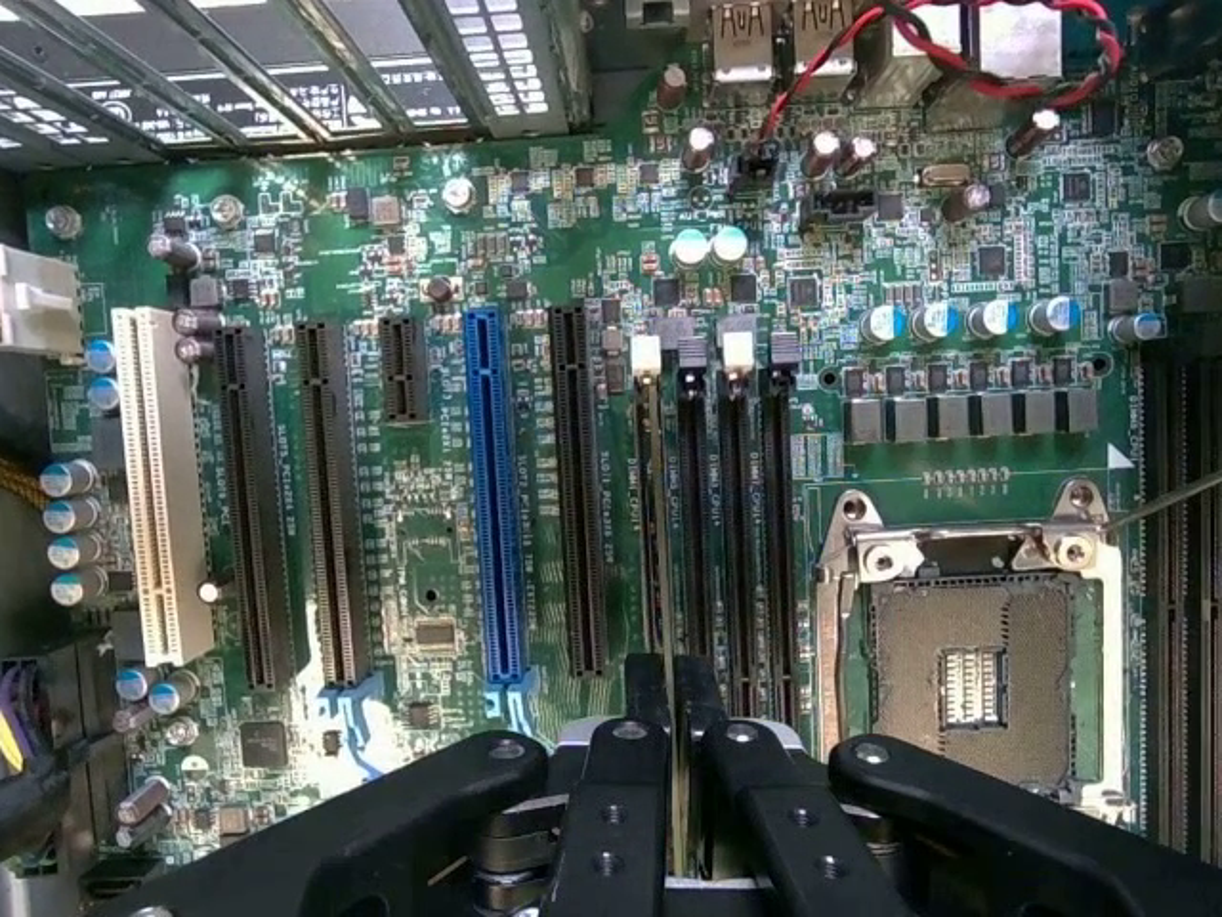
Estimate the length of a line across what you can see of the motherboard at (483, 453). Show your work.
True span ≈ 26.5 cm
Endpoints: (95, 467), (1143, 431)
Span in pixels = √((1143 - 95)² + (467 - 431)²) = 1049 px
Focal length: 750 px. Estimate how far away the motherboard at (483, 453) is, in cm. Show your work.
Depth = focal length · true span / span in pixels = 750 · 26.5 / 1049 = 18.9 cm
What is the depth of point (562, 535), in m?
0.187
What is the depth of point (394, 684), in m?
0.196
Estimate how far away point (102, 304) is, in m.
0.190
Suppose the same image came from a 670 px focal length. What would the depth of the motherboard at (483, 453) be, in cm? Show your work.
Depth = focal length · true span / span in pixels = 670 · 26.5 / 1049 = 16.9 cm
